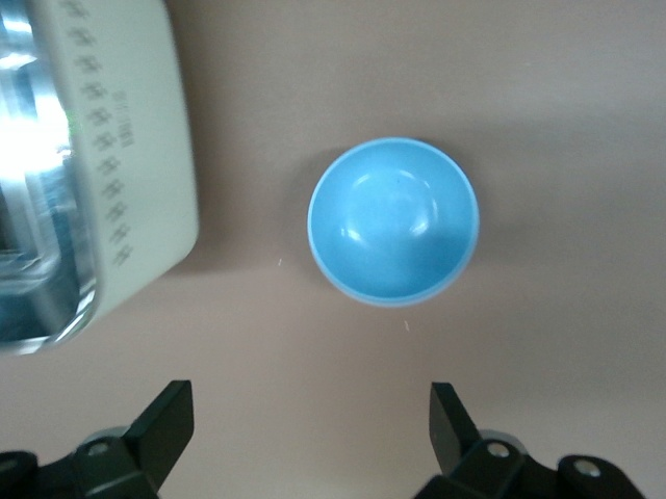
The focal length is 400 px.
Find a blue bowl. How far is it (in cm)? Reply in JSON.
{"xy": [393, 212], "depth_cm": 35.3}
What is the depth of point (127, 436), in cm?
11.6
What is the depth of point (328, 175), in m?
0.321
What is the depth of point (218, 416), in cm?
43.4
